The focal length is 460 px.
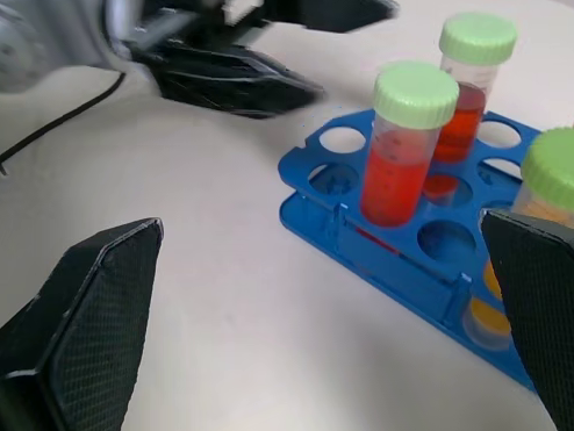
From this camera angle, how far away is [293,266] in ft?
0.88

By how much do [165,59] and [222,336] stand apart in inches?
5.56

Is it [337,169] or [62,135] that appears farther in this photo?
[62,135]

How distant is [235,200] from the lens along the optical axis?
306 millimetres

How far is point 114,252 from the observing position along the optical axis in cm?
7.6

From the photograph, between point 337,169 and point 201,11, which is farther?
point 337,169

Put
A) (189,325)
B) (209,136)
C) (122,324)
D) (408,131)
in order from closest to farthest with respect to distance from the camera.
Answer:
(122,324)
(408,131)
(189,325)
(209,136)

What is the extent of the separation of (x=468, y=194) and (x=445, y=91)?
0.262 feet

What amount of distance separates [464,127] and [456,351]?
0.12m

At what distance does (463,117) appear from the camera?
24.0 centimetres

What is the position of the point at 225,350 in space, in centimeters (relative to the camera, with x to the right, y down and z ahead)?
(-3.1, 6.9, 23.6)

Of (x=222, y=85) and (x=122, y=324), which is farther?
(x=222, y=85)

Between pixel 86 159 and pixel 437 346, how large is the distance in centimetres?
27.2

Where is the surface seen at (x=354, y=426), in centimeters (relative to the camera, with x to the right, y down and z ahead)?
(3.1, 9.6, 20.9)

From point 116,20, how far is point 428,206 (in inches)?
7.07

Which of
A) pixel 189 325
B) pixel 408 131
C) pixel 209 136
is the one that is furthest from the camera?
pixel 209 136

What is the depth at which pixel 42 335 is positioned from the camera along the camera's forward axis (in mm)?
59

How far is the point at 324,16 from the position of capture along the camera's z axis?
0.24m

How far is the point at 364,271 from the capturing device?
10.12 inches

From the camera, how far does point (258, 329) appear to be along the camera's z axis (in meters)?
0.24

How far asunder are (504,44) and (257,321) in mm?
184

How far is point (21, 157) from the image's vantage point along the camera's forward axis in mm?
341

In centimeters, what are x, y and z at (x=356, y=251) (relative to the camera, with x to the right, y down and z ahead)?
(3.8, 1.9, 25.1)
